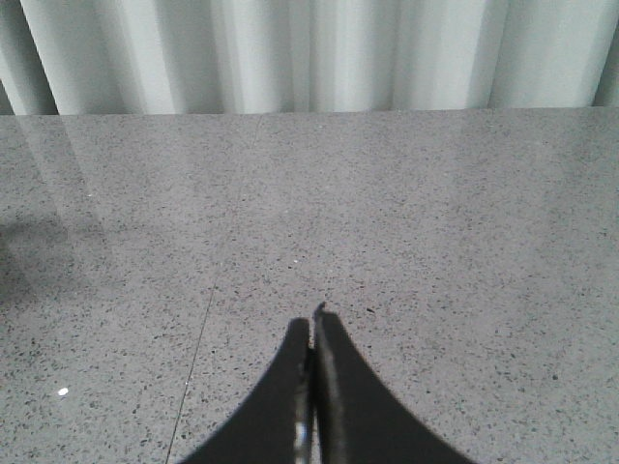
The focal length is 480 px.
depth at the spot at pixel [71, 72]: 63.3 cm
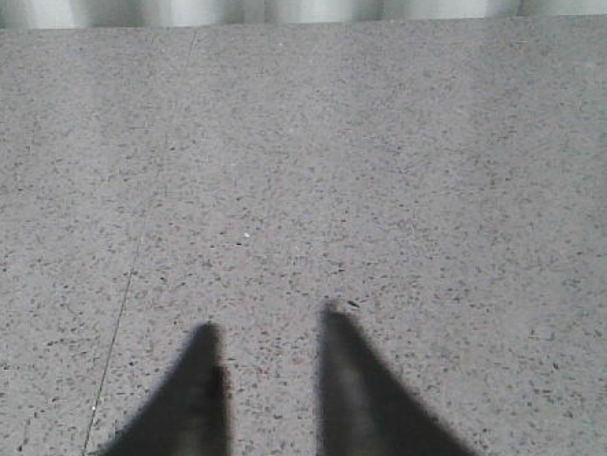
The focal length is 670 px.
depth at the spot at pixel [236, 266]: 38.3 cm
